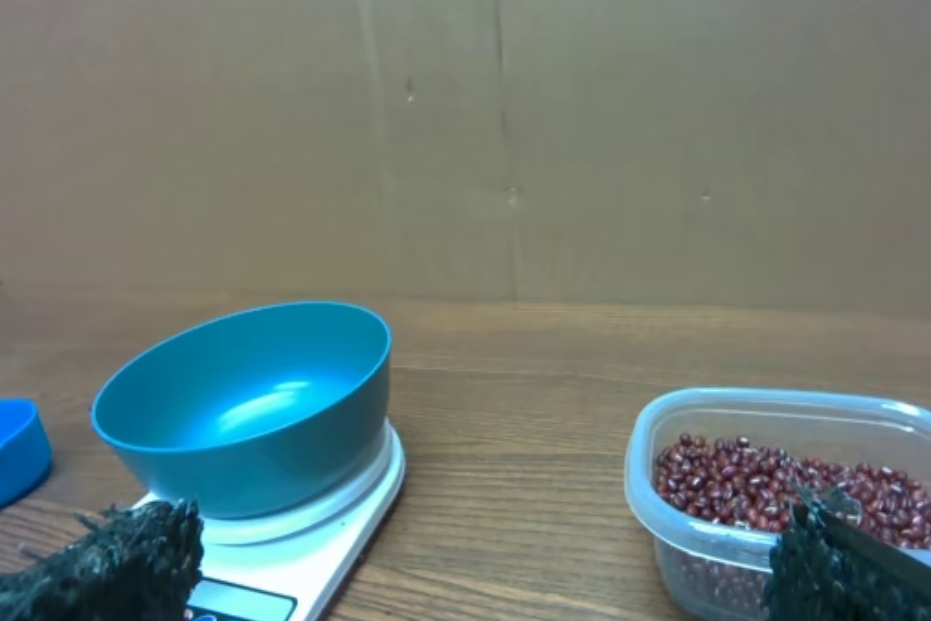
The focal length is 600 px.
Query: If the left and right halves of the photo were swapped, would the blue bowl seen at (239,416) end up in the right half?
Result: yes
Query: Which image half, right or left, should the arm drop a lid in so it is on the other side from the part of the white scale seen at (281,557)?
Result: right
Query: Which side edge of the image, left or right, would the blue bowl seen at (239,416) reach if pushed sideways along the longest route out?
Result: right
